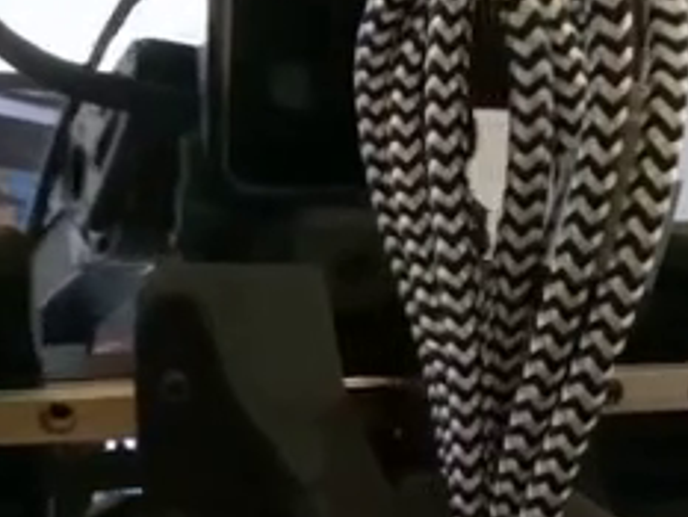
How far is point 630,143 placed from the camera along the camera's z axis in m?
0.080

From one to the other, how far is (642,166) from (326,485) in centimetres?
6.6

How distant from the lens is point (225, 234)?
7.68 inches

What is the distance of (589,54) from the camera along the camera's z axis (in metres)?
0.081

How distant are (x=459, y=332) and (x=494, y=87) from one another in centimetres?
2.4

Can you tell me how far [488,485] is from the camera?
0.086m

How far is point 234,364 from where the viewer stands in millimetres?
147

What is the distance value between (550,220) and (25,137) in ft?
3.538

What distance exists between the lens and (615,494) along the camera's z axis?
0.638ft

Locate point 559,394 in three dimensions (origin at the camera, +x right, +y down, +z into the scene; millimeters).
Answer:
(19, 12, 82)

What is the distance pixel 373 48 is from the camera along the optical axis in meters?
0.093

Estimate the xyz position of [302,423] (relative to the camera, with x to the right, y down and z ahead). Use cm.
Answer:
(-0.6, 2.4, 13.8)

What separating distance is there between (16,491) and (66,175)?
16.6cm

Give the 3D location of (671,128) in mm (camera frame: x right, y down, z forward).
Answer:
(27, -11, 80)

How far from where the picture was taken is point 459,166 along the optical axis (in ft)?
0.289

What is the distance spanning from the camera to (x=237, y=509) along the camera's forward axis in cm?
15.3
